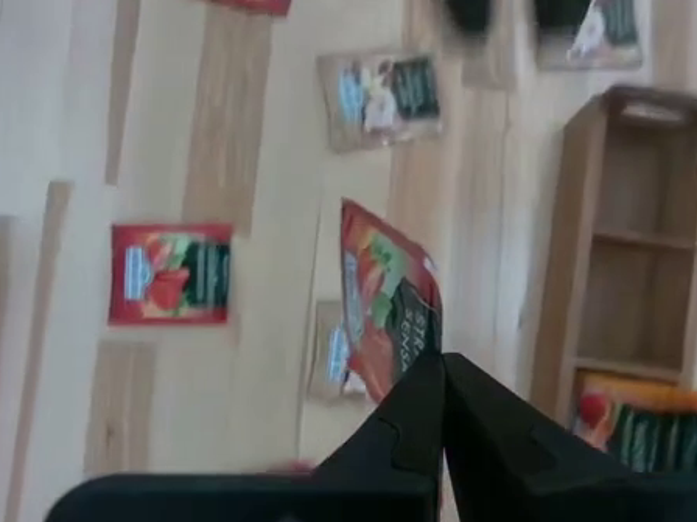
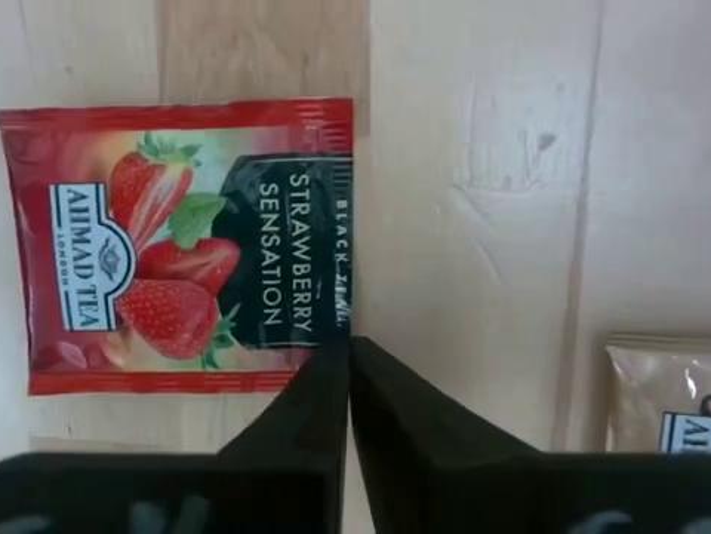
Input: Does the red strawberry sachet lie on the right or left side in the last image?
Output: Left.
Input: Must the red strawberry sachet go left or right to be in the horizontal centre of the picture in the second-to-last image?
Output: Right.
